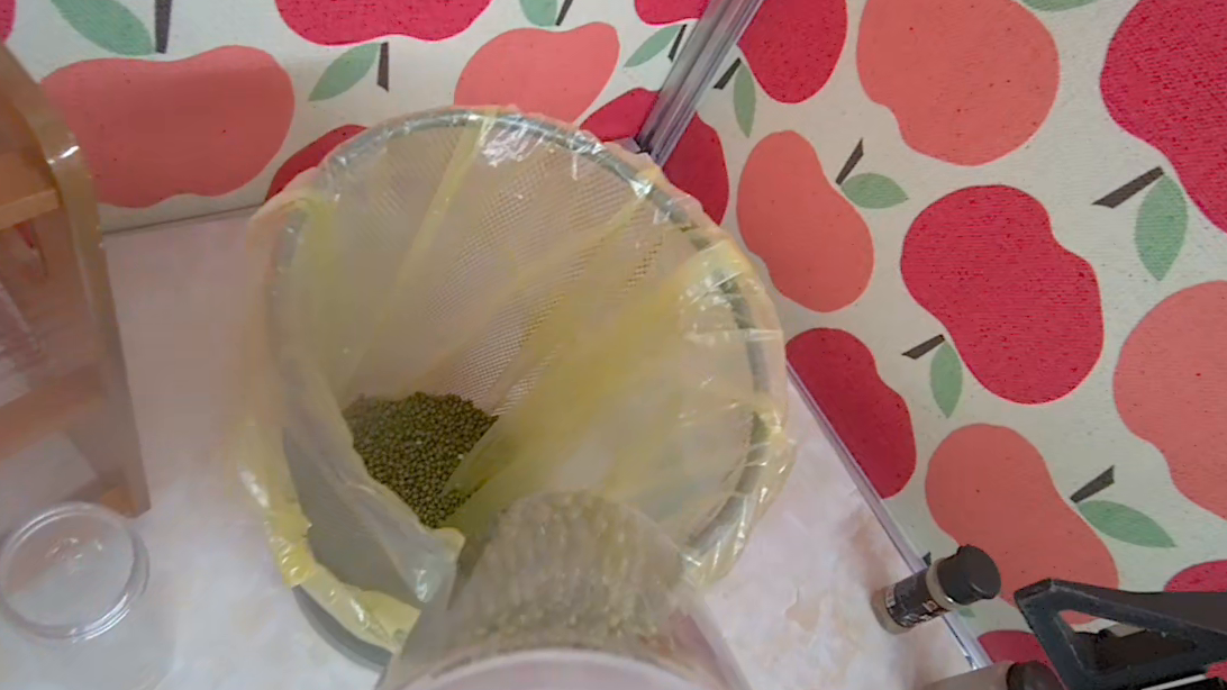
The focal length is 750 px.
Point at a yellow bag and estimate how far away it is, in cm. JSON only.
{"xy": [483, 260], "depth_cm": 44.2}
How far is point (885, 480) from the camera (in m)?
0.793
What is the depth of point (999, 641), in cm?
73.6
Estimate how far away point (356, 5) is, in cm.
56.0
